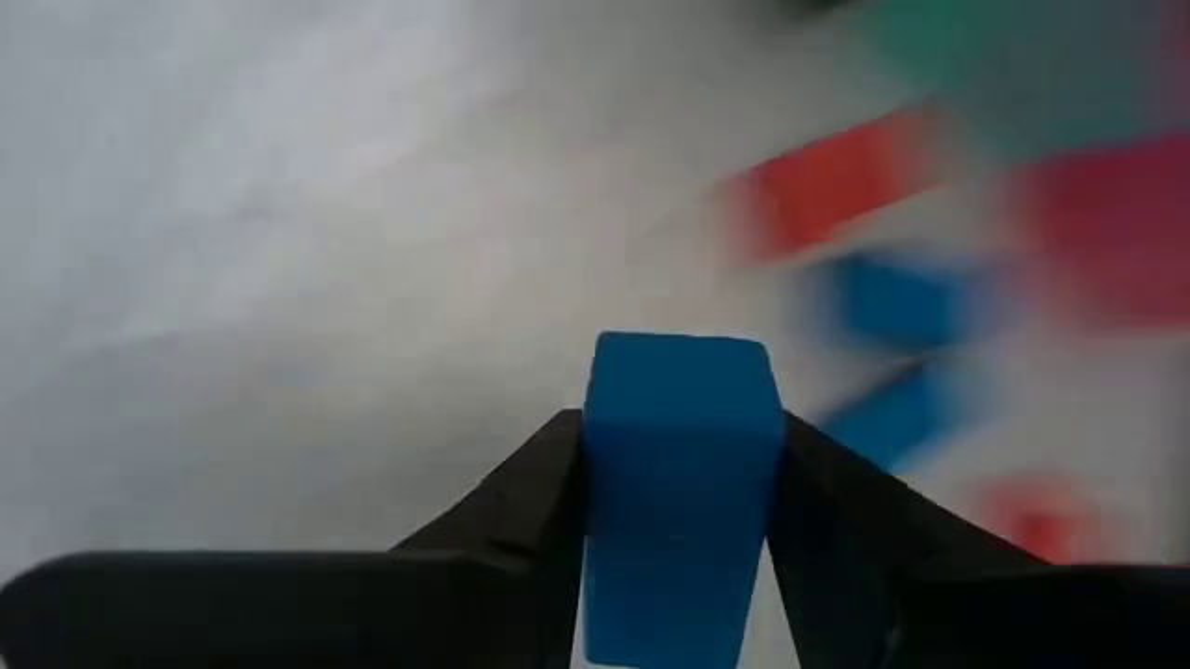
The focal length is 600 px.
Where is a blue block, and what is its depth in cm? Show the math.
Pixel: (683, 419)
Endpoints: (590, 498), (768, 508)
Size in pixels = sqrt((768 - 590)**2 + (508 - 498)**2) = 178 px
True size ~ 2.7 cm
Depth = focal length * true size / size in pixels = 600 * 2.7 / 178 = 9.1 cm
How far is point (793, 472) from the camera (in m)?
0.083
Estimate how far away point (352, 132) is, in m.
0.145
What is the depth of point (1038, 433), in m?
0.301
